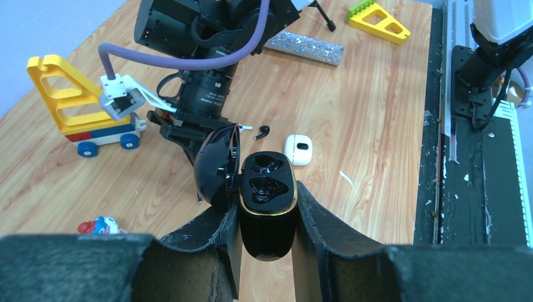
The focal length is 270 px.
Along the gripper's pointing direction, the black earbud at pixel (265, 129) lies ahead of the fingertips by 244 mm.
